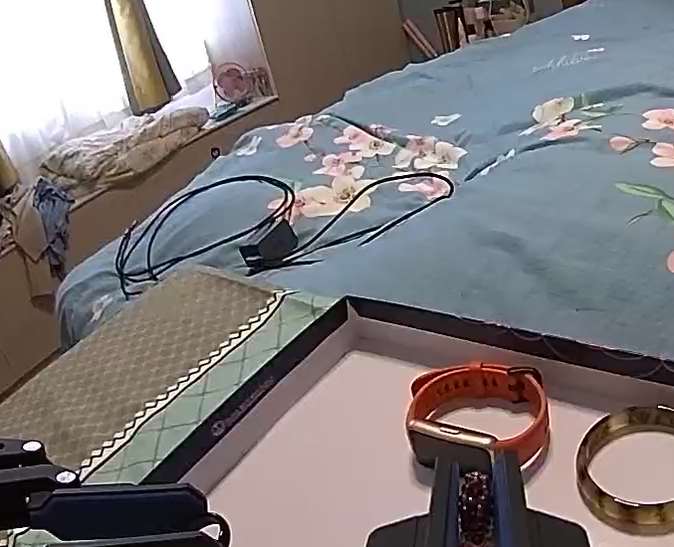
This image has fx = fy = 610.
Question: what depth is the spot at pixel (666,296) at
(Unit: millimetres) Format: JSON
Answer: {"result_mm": 410}

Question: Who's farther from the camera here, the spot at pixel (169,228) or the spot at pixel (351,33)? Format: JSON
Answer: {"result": "spot at pixel (351,33)"}

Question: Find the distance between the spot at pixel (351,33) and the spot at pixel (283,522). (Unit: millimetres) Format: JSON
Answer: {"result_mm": 2702}

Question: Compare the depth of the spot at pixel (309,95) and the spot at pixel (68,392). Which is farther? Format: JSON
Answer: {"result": "spot at pixel (309,95)"}

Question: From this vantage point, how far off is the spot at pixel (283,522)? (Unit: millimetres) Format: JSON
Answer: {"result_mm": 267}

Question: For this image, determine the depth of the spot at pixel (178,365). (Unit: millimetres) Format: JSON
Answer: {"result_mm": 418}

